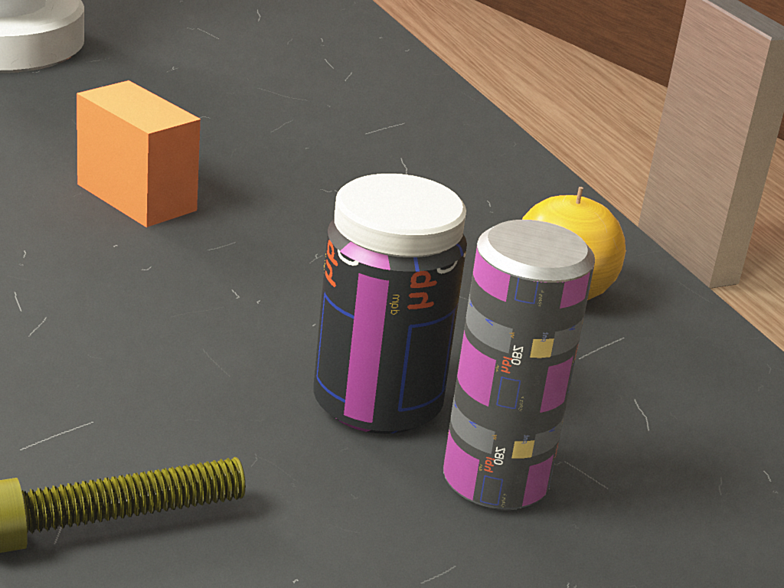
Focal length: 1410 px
Query: How far away from the viewer does the block at pixel (138, 152) sit?
1: 127.5 cm
2: 86.8 cm
Result: 2
Query: How far away from the viewer does the bolt at pixel (114, 498) sit?
1: 62.5 cm
2: 43.5 cm
Result: 1
Query: How far away from the viewer does point (45, 40) sit?
1: 107.6 cm
2: 60.9 cm
3: 190.2 cm
Result: 1
Query: How far away from the viewer does the jar at pixel (389, 302) sit?
1: 67.6 cm
2: 131.3 cm
Result: 1
Query: How far away from the viewer does point (72, 119) sit?
1: 47.1 cm
2: 218.4 cm
3: 21.9 cm
4: 101.4 cm
Result: 4
Query: How far away from the viewer does point (149, 139) sit?
1: 85.7 cm
2: 31.7 cm
3: 52.1 cm
Result: 1
